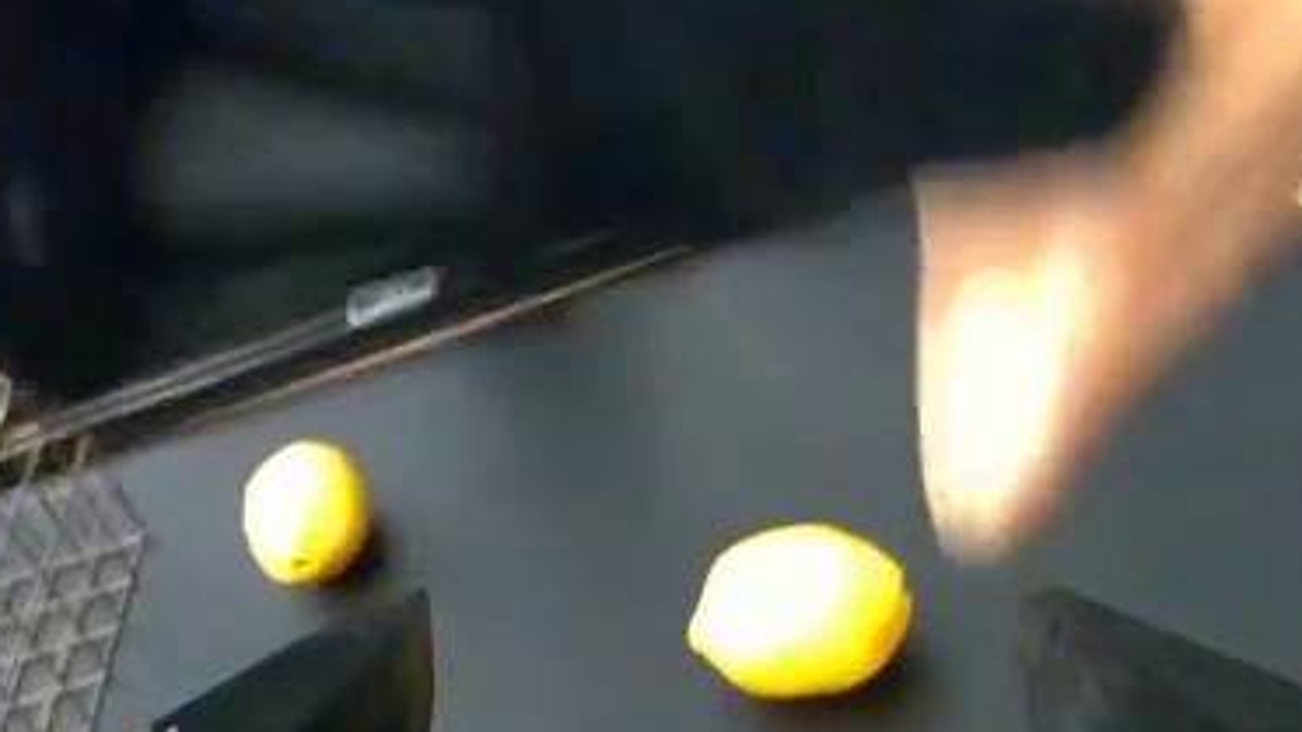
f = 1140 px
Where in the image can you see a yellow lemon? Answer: column 803, row 611
